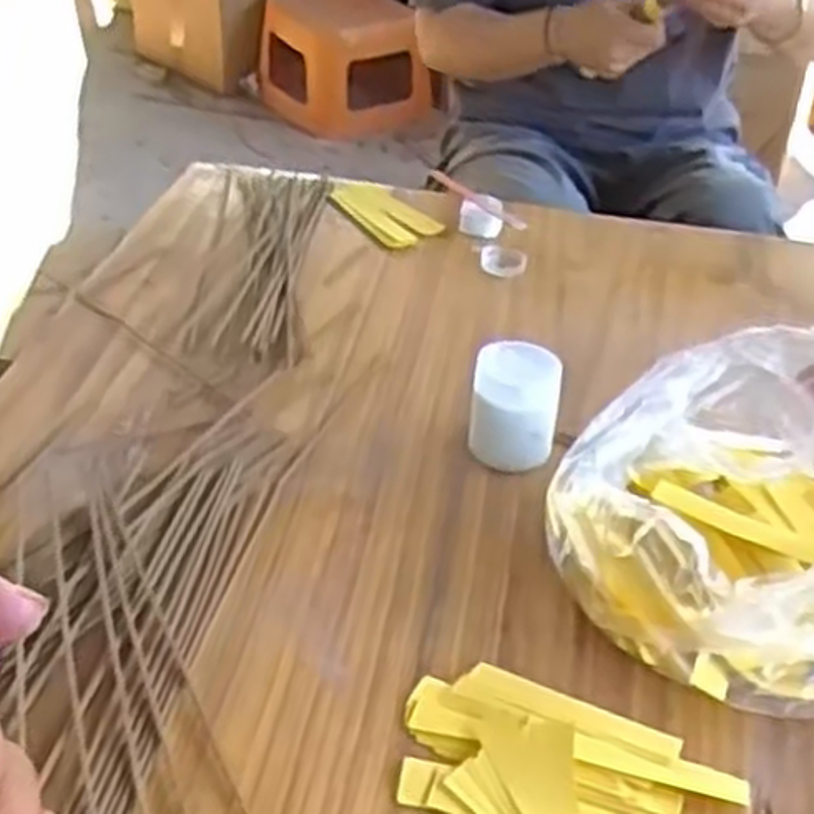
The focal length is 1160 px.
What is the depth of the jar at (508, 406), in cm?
74.6
